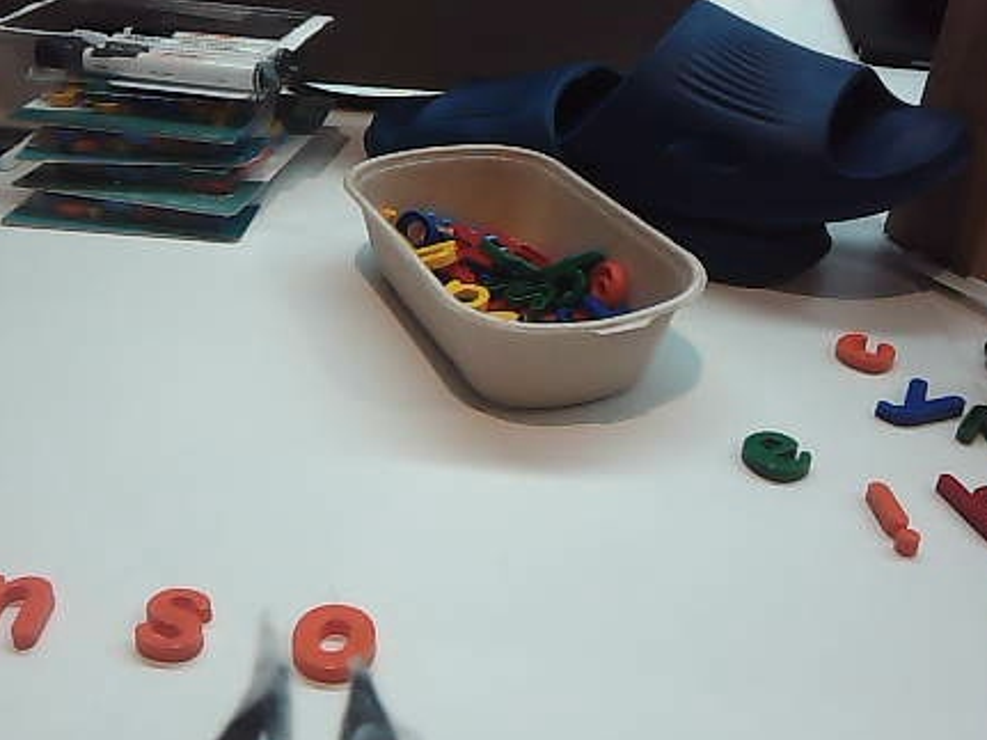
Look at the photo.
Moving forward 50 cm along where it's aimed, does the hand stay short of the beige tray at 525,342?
No
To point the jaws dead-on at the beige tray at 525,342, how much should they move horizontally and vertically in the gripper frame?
4.6 cm to the right, 13.6 cm down
